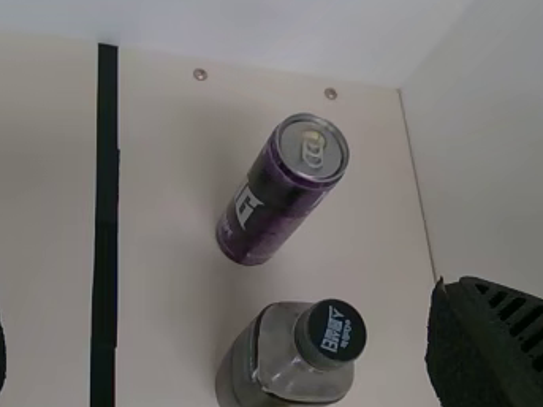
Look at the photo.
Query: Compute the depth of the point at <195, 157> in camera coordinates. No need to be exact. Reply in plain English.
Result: Close to 58 centimetres.
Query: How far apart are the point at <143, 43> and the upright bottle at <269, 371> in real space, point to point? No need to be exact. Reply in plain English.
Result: Somewhere around 36 centimetres.
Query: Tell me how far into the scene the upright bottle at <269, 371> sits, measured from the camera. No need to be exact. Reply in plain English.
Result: It's roughly 38 centimetres from the lens.
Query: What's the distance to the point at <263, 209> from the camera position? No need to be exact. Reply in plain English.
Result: The point at <263, 209> sits about 46 centimetres away.
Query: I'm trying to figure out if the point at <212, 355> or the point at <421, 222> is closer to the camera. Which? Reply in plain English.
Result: Looks like the point at <212, 355>.
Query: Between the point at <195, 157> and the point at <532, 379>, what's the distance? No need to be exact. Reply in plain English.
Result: About 51 centimetres.
